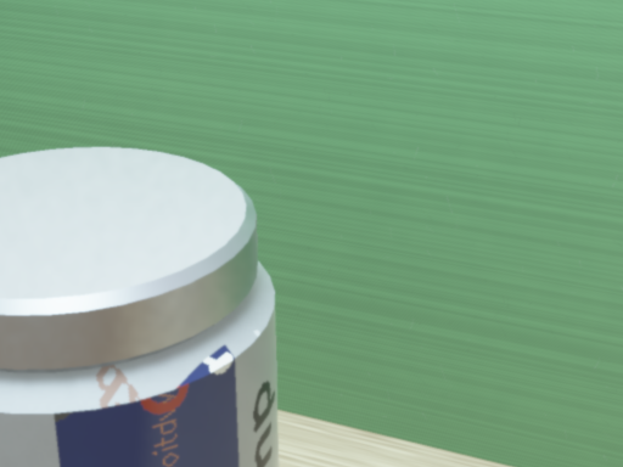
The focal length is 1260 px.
Along the viewing direction, how far away is pixel (344, 48)? No need to be exact.
Roughly 362 mm
Which lies at the greater depth: pixel (200, 133) or the jar at (74, 335)?
Pixel (200, 133)
Checking: how far is the jar at (74, 335) from pixel (175, 291)? No need to be exact.
Roughly 20 mm
Guess how far pixel (540, 417) is from the lens. No need to be exact.
Roughly 384 mm
Check: pixel (246, 65) nearer than 800 mm to camera? (Y/N)
Y
Say how far pixel (290, 353) is from pixel (246, 65). No need to be exact.
Roughly 98 mm
between pixel (175, 291) and pixel (290, 353) which is further from camera
Pixel (290, 353)
Quick one: depth of pixel (347, 337)? No need to be exact.
Roughly 402 mm
